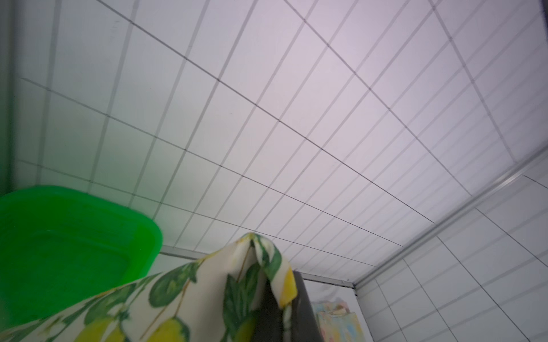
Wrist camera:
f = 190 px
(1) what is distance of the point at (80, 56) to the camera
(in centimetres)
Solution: 29.4 cm.
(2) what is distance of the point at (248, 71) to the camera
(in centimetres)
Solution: 34.9 cm.
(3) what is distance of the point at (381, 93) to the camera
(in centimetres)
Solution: 41.7 cm.
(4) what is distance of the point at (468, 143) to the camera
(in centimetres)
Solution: 54.8 cm.
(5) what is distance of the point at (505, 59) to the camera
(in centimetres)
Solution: 42.9 cm.
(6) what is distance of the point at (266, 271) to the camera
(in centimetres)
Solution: 7.9 cm.
